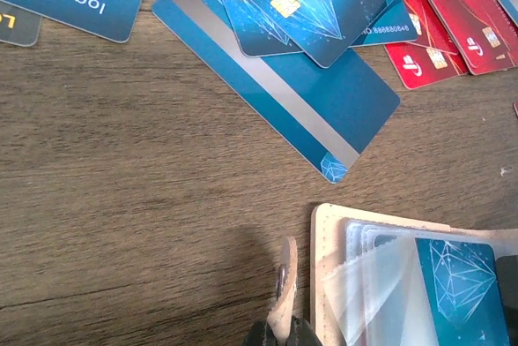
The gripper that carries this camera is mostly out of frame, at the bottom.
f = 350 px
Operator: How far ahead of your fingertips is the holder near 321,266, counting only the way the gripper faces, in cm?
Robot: 2 cm forward.
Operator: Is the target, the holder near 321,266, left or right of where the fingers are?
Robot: Right.
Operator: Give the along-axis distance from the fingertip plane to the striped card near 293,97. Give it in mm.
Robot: 58 mm or so.
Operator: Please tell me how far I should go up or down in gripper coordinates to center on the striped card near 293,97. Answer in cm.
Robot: Move 6 cm up.
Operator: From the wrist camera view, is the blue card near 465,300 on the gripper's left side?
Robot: No.
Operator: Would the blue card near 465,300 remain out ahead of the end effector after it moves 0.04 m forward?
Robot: No.
